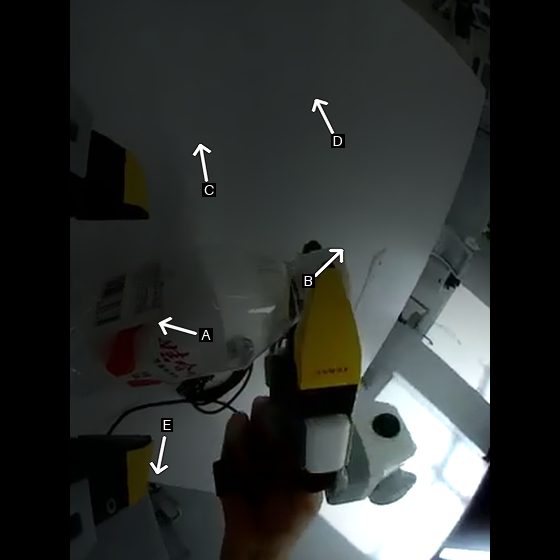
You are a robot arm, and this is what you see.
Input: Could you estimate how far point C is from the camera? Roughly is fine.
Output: Roughly 15cm
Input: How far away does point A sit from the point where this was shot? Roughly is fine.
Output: Roughly 10cm
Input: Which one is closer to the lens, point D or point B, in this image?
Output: Point D
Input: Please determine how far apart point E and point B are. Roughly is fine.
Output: Roughly 48cm
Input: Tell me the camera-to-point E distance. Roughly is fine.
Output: Roughly 36cm
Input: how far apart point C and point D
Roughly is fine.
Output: Roughly 11cm
